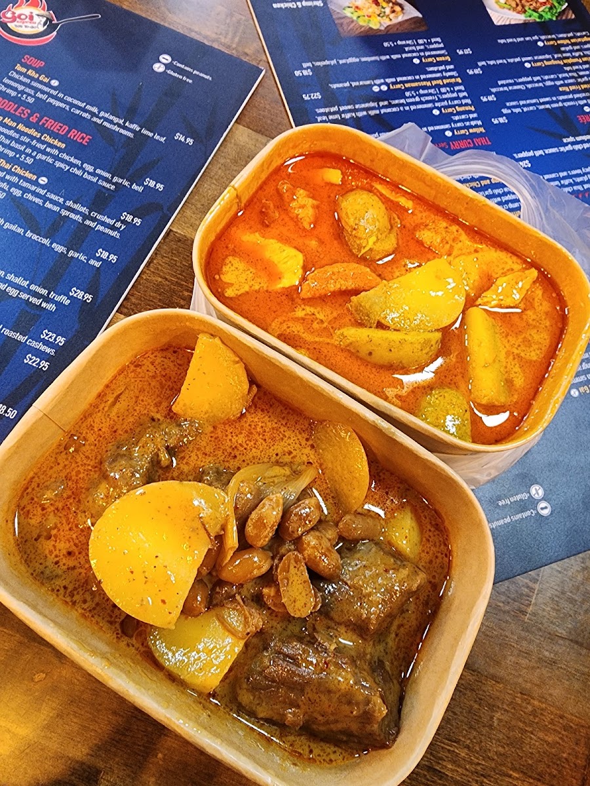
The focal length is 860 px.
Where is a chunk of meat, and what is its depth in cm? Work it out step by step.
Position in the image: (316, 693)
Edge pixels: (248, 667), (396, 724)
Size in the image = √((396 − 248)² + (724 − 667)²) = 159 px
Physical size ≈ 5.1 cm
Distance from the camera = focal length × physical size / size in the image = 860 × 5.1 / 159 = 27.6 cm
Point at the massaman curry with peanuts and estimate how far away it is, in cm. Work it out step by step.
Position in the image: (241, 550)
Edge pixels: (78, 421), (405, 679)
Size in the image = √((405 − 78)² + (679 − 421)²) = 417 px
Physical size ≈ 14.0 cm
Distance from the camera = focal length × physical size / size in the image = 860 × 14.0 / 417 = 28.9 cm
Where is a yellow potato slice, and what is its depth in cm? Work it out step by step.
Position in the image: (156, 546)
Edge pixels: (117, 604), (196, 483)
Size in the image = √((196 − 117)² + (604 − 483)²) = 145 px
Physical size ≈ 4.6 cm
Distance from the camera = focal length × physical size / size in the image = 860 × 4.6 / 145 = 27.3 cm
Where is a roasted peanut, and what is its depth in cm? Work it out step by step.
Position in the image: (295, 585)
Edge pixels: (290, 551), (302, 616)
Size in the image = √((302 − 290)² + (616 − 551)²) = 66 px
Physical size ≈ 2.1 cm
Distance from the camera = focal length × physical size / size in the image = 860 × 2.1 / 66 = 27.4 cm
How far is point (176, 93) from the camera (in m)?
0.393
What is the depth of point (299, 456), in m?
0.314
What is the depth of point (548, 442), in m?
0.368
